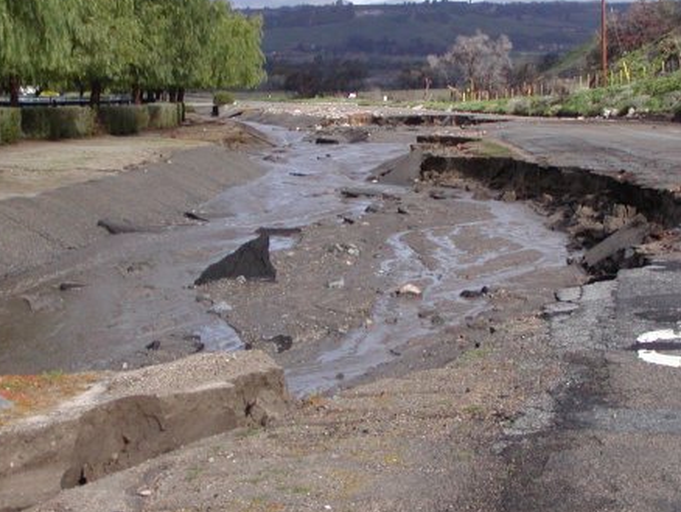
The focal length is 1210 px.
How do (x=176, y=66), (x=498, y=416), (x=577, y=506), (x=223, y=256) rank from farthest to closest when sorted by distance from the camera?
(x=176, y=66) → (x=223, y=256) → (x=498, y=416) → (x=577, y=506)

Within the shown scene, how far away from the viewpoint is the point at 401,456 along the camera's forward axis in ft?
23.1

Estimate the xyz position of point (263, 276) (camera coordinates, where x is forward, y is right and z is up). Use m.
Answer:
(17.07, -1.09, -0.29)

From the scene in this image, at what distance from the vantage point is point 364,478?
21.8 ft

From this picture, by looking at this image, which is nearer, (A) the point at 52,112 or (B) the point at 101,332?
(B) the point at 101,332

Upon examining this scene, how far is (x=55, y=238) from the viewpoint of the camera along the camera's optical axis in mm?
20164

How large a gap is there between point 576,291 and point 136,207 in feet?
44.6

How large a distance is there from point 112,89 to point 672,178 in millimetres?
34977

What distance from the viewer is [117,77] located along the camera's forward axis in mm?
44958

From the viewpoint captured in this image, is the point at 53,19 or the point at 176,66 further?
the point at 176,66

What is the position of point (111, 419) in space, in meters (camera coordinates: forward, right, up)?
(7.04, -1.34, -0.95)

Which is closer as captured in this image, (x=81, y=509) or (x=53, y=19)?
(x=81, y=509)

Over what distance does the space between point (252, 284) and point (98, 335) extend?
346 cm

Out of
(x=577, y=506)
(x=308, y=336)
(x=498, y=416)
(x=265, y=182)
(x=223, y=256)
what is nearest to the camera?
(x=577, y=506)

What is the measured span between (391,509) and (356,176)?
3269cm

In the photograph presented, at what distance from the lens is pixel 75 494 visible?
6437 millimetres

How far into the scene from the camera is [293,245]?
69.4 feet

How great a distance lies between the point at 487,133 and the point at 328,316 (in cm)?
3582

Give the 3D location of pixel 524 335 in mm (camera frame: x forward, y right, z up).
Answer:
(11092, 1680, -722)

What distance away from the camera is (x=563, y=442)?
7.11m

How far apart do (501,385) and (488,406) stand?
0.79 metres

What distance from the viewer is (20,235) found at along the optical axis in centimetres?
1940

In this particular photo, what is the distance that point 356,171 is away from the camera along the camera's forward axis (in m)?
40.3
